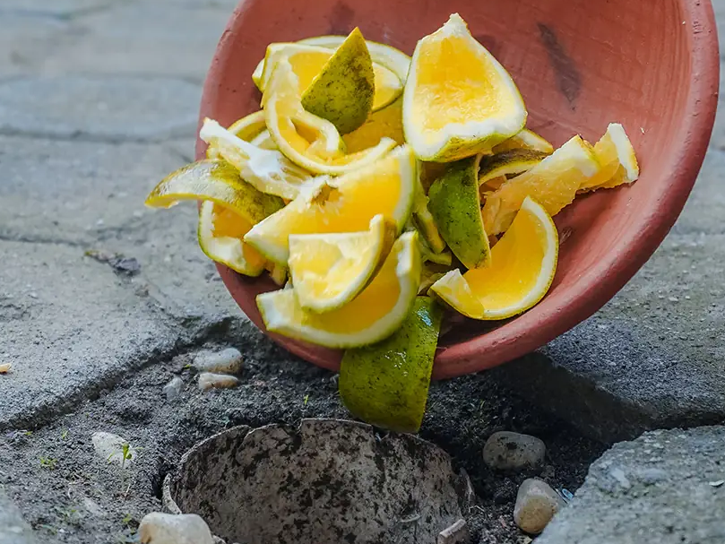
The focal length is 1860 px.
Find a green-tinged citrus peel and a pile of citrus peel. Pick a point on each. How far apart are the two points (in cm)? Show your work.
Green-tinged citrus peel: pixel (340, 204), depth ≈ 65.4 cm
Pile of citrus peel: pixel (387, 202), depth ≈ 64.7 cm
Gap across the image ≈ 1.6 cm
Depth gap = 65.4 - 64.7 = 0.7 cm
Straight-line distance = sqrt(gap across the image^2 + depth gap^2) = sqrt(1.6^2 + 0.7^2) = 1.7 cm
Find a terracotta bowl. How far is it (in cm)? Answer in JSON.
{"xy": [536, 16], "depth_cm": 76.0}
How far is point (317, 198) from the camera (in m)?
0.655
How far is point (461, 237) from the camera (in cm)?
65.7
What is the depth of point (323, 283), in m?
0.629
